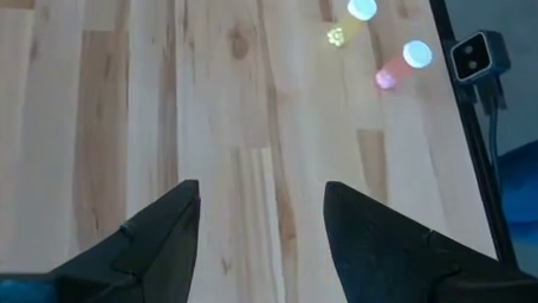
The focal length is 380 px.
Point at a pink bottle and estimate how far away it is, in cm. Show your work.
Location: (416, 57)
Edges: (374, 81), (429, 47)
Size in pixels = √((429 - 374)² + (81 - 47)²) = 65 px
Real size ≈ 6.6 cm
Distance = focal length × real size / size in pixels = 380 × 6.6 / 65 = 38.6 cm
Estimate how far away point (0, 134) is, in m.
0.32
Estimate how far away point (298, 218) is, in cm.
35.5
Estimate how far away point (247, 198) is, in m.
0.35
